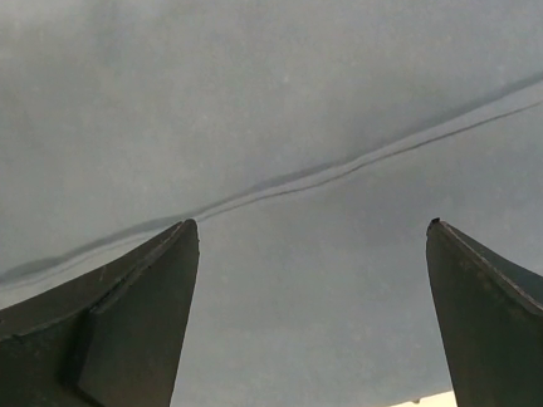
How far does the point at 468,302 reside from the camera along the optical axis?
0.108 meters

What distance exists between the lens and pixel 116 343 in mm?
93

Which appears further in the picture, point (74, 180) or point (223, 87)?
point (74, 180)

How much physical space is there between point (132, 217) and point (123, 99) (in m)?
0.058

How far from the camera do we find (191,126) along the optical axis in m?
0.234

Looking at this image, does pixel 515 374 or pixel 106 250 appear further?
pixel 106 250

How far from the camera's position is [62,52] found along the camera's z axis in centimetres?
24.2

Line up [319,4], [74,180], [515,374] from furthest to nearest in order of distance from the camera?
[74,180] > [319,4] > [515,374]

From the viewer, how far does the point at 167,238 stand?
0.429ft

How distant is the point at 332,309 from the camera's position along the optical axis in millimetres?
238

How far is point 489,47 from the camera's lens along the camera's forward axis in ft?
0.638

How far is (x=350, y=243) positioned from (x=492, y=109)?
0.282 ft

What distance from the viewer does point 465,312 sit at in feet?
0.358

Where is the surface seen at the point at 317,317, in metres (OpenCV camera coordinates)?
(0.022, 0.055, 0.241)

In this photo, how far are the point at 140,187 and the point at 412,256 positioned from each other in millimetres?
135

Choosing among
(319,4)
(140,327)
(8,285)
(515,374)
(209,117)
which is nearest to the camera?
(515,374)

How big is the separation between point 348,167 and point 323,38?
5.8 centimetres

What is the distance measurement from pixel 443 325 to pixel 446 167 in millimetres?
98

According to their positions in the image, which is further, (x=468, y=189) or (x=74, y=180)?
(x=74, y=180)

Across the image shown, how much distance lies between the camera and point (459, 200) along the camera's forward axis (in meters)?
0.212

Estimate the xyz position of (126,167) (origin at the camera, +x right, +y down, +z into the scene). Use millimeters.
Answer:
(-70, -18, 248)

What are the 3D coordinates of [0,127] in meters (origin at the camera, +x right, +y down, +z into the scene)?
(-0.137, -0.039, 0.260)

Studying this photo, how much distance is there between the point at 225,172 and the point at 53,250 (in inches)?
4.13
